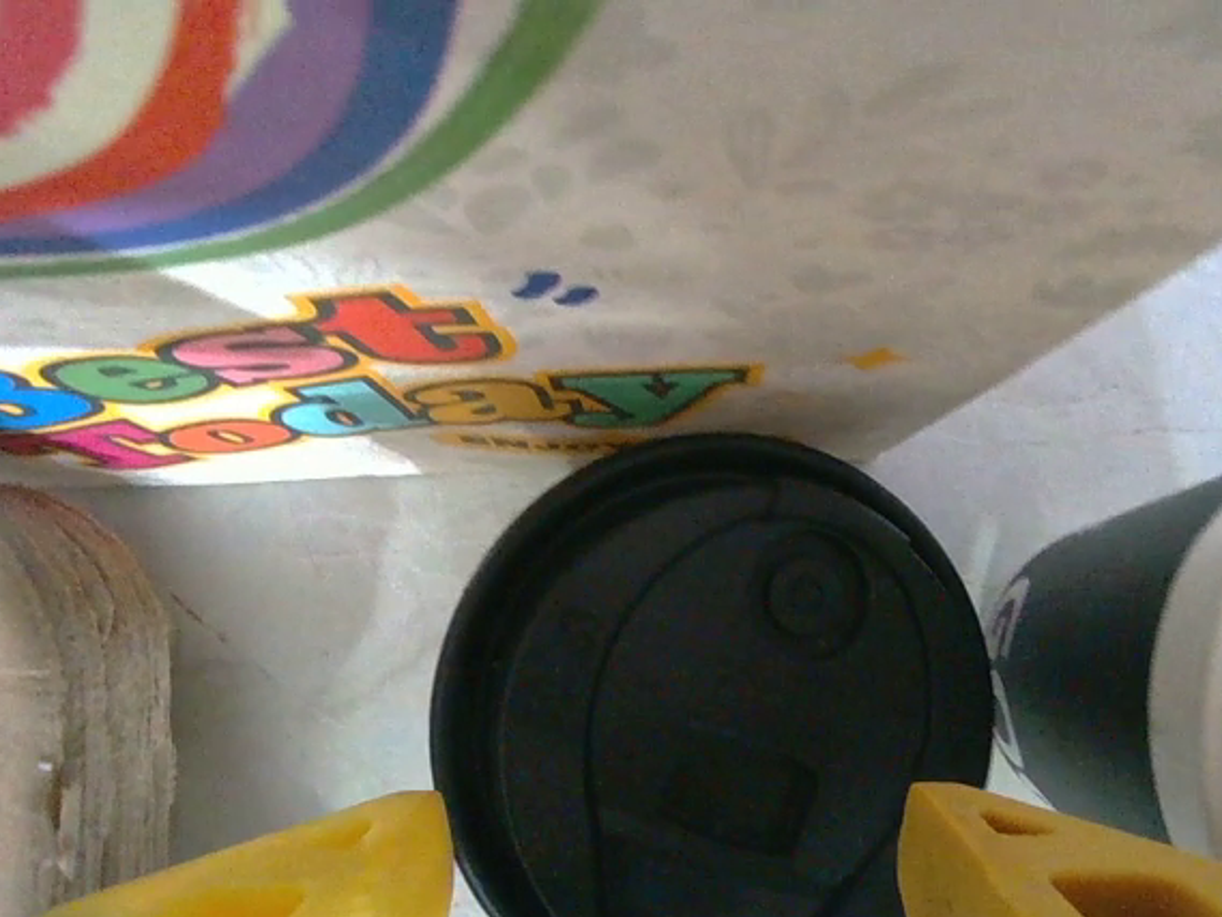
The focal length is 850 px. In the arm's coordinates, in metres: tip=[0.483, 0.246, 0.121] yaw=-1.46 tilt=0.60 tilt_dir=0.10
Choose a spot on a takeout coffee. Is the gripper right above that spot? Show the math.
Takeout coffee: at (711, 709)
Where the gripper would land: (672, 804)
Offset right in the picture ≈ 0.005 m
Offset up in the picture ≈ 0.012 m
Picture right, in the arm's axes = (cos(yaw), sin(yaw)) = (cos(-1.46), sin(-1.46)) = (0.111, -0.994)
Picture up, in the arm's axes = (-sin(yaw), cos(yaw)) = (0.994, 0.111)
Move = offset right × picture right + offset up × picture up = 0.005 × (0.111, -0.994) + 0.012 × (0.994, 0.111) = (0.012, -0.004) m
New position = tip + move = (0.483, 0.246) + (0.012, -0.004) = (0.495, 0.242) m
Distance to move = √(0.012² + (-0.004)²) = 0.013 m
Lined up (within 0.02 m)? 0.013 < 0.02, so yes
